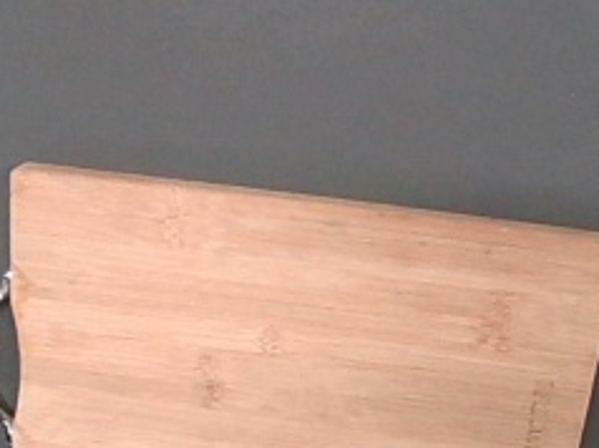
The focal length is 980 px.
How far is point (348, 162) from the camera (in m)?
0.521
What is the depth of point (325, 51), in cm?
50.3
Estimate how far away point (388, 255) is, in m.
0.523
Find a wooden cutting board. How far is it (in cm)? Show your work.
Pixel: (290, 386)
Endpoints: (22, 352), (581, 423)
Span in pixels = √((581 - 22)² + (423 - 352)²) = 563 px
Real span ≈ 32.1 cm
Distance = focal length × real span / span in pixels = 980 × 32.1 / 563 = 55.9 cm
